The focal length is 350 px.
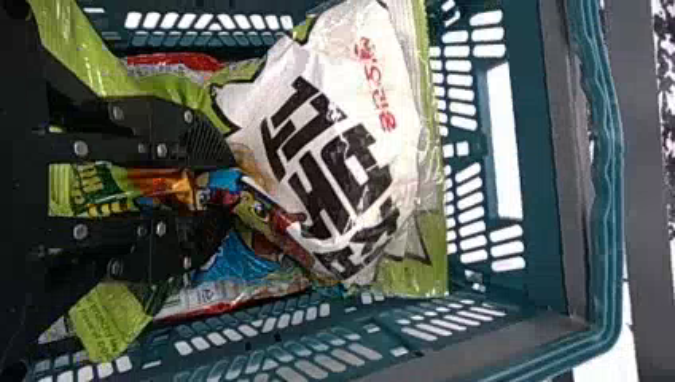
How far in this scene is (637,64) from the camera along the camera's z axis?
151.0 centimetres

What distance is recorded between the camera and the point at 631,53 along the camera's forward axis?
4.911 feet

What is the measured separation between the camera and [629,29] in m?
1.486

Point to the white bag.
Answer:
(343, 136)

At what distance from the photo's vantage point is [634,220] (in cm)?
150.7

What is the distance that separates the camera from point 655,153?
1.550 metres

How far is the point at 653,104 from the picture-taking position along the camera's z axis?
1.550m

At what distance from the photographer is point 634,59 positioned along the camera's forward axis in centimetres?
150.3

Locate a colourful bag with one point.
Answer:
(163, 188)

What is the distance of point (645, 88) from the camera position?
5.004 ft
